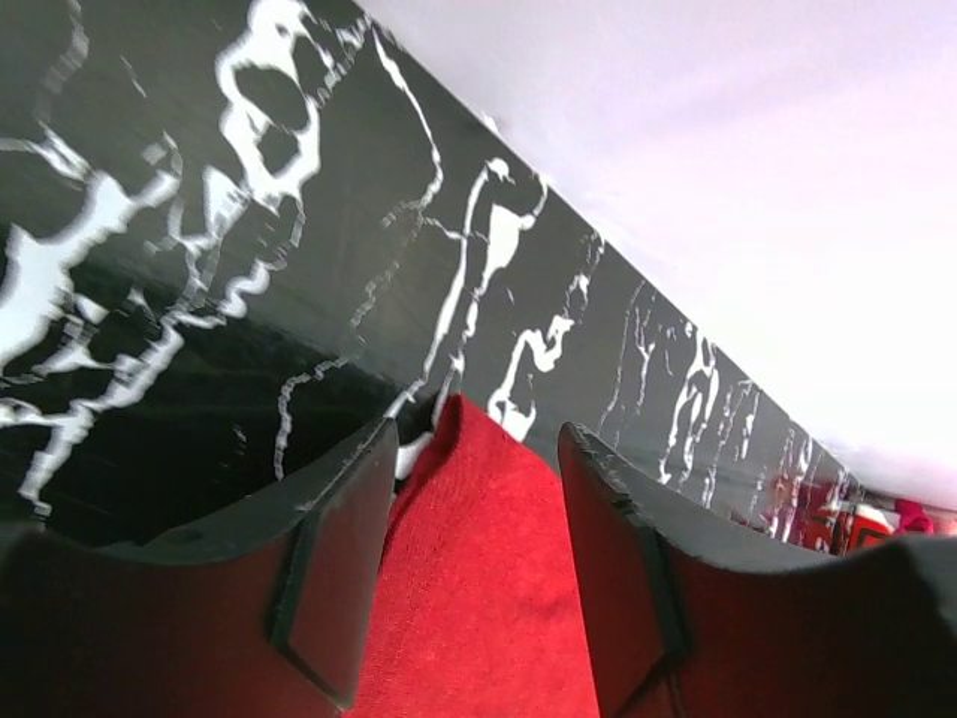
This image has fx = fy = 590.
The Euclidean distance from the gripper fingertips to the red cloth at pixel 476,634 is 7.7 centimetres.
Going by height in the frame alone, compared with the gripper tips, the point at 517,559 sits lower.
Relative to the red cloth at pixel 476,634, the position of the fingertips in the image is higher.
